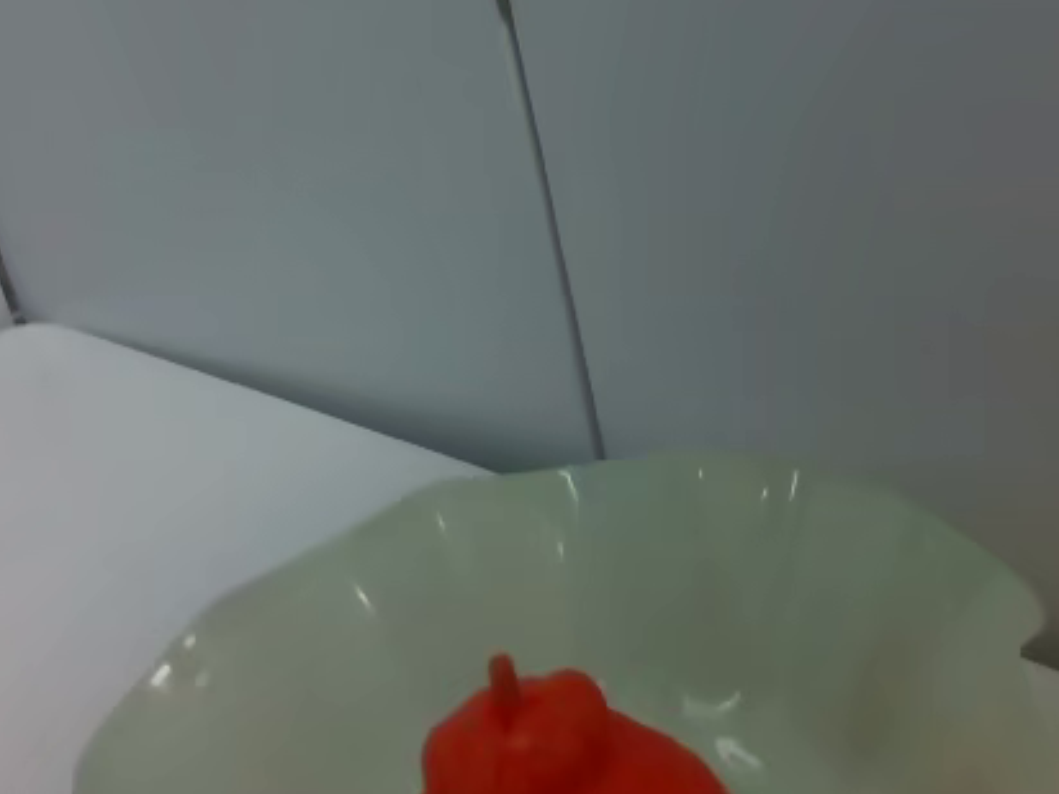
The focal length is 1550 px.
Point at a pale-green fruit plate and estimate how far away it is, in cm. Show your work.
Pixel: (852, 587)
Endpoints: (158, 662), (1019, 662)
Size in pixels = 1019 − 158 = 861 px
Physical size ≈ 21.5 cm
Distance from the camera = focal length × physical size / size in pixels = 1550 × 21.5 / 861 = 38.7 cm
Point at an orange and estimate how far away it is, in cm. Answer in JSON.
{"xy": [553, 792], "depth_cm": 29.4}
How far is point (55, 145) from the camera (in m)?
0.712
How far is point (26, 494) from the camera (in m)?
0.613
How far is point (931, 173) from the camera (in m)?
0.397
